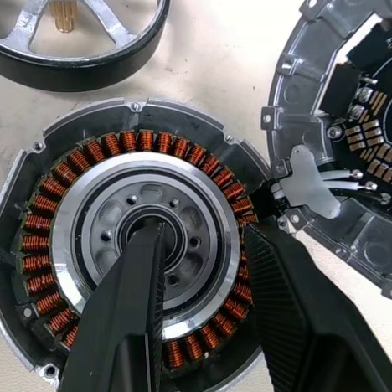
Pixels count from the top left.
<question>The point at (100, 76) vs the point at (386, 214): how much deeper into the scene is the first, in centimetres? Format: JSON</question>
<answer>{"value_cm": 2.3}</answer>
<question>Tell me the distance between the camera and the motor housing near (102, 256). (in centimetres) Format: JSON</question>
<answer>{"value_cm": 10.0}</answer>
<question>Estimate, in the real 3D scene, the distance from the point at (50, 175) to the motor housing near (102, 256). (in centimetres) Format: JSON</question>
<answer>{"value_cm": 3.1}</answer>
